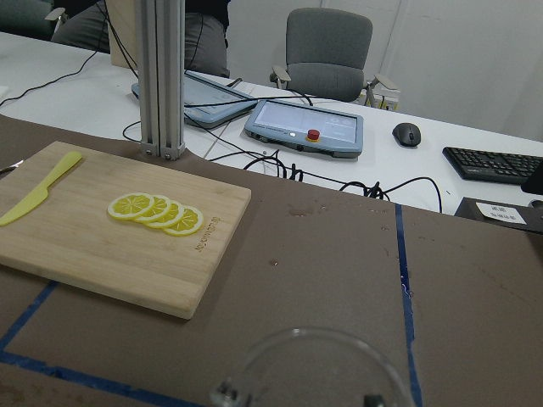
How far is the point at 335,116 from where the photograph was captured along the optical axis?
3.578ft

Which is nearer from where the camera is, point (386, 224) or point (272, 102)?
point (386, 224)

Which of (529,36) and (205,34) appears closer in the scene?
(205,34)

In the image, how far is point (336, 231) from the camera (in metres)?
0.571

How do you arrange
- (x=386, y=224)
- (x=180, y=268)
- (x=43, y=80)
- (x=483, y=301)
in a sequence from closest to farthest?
(x=180, y=268) → (x=483, y=301) → (x=386, y=224) → (x=43, y=80)

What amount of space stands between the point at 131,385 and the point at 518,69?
2.617 m

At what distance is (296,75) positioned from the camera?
1.932 meters

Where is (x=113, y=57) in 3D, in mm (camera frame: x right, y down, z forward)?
(-507, -462, 1248)

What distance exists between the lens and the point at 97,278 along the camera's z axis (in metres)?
0.423

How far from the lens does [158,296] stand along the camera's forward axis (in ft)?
1.363

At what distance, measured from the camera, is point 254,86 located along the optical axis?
4.183 feet

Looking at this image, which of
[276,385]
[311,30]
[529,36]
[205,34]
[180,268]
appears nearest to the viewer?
[276,385]

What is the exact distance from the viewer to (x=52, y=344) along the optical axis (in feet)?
1.228

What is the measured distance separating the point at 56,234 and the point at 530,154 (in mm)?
1213

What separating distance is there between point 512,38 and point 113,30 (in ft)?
6.907

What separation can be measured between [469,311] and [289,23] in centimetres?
169.8

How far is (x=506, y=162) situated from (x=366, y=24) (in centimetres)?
117.1

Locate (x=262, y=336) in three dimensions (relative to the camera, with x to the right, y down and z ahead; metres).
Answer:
(-0.011, 0.142, 0.414)

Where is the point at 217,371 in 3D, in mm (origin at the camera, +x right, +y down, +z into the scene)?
(-53, 163, 376)

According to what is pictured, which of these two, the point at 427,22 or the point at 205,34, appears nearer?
the point at 205,34

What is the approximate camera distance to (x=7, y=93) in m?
1.001

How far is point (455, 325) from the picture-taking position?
1.517 feet

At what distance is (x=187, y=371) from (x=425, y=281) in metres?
0.320
